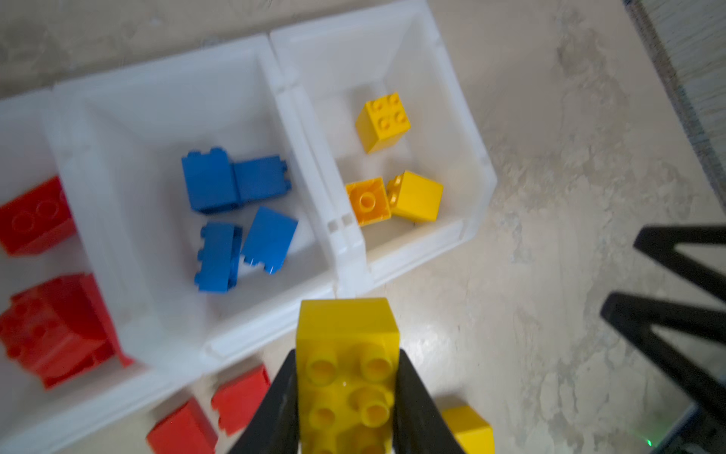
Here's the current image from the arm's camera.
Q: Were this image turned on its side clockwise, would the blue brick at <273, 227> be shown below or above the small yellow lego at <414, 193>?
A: above
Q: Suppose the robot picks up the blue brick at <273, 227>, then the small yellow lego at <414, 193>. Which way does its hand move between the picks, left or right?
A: right
